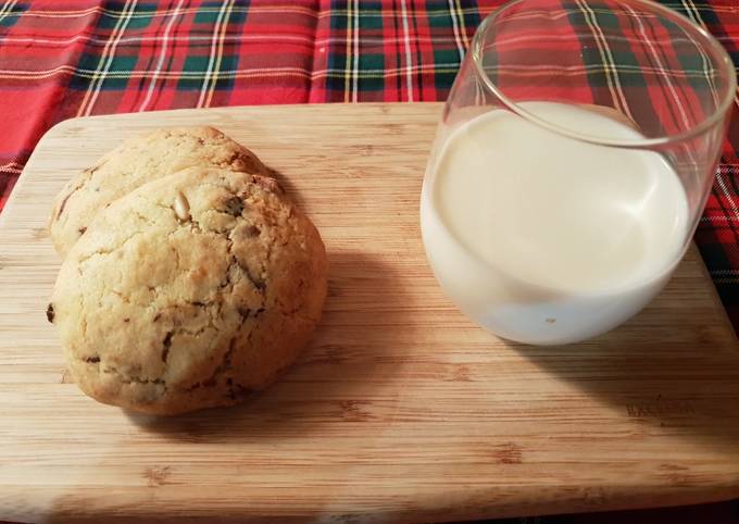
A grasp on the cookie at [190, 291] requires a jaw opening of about 9 centimeters.
